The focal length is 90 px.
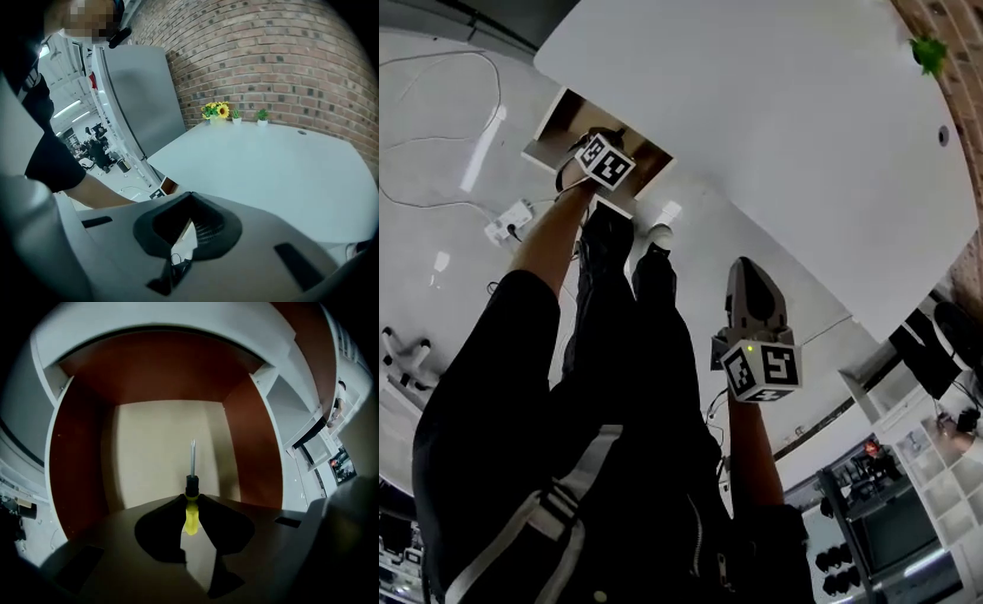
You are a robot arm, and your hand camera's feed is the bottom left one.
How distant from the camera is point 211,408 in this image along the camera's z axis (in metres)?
0.179

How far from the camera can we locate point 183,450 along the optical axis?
0.154 meters

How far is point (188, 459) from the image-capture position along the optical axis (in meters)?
0.155

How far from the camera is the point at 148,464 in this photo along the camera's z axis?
139mm

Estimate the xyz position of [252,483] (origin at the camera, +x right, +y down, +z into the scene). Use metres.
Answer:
(0.115, 0.060, 0.141)

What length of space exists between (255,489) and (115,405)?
12.24 inches

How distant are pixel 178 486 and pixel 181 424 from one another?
0.111 m

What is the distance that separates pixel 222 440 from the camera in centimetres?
17.6

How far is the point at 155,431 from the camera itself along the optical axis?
0.147 meters

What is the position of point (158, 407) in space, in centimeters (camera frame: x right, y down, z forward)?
(-6.0, -8.5, 15.2)

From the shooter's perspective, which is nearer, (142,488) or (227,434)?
(142,488)

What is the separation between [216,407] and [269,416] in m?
0.113

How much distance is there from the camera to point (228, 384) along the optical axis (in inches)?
5.27

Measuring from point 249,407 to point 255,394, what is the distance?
0.024m

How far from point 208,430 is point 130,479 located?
0.544 ft

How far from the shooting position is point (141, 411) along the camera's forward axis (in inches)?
5.67

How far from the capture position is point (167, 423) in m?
0.153

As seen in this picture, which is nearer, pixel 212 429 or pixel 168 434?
pixel 168 434

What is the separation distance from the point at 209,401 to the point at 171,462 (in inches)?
6.01

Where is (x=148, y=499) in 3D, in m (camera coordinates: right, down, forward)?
(-0.070, 0.081, 0.132)
